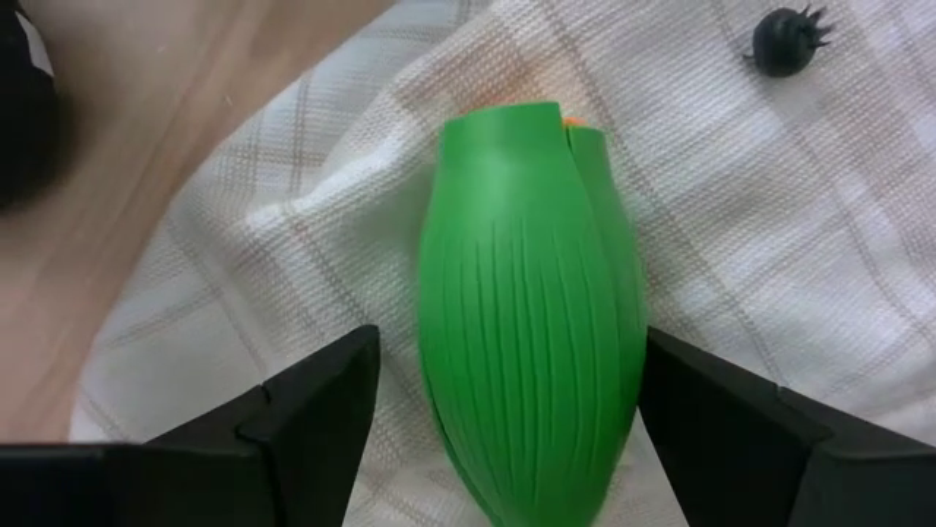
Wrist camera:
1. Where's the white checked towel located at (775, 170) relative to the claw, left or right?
From what I can see, right.
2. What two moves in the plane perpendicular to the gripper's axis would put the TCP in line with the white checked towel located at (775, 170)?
You'd move 65 mm right and 38 mm up.
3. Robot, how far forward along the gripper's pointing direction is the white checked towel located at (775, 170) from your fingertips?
21 mm or so.
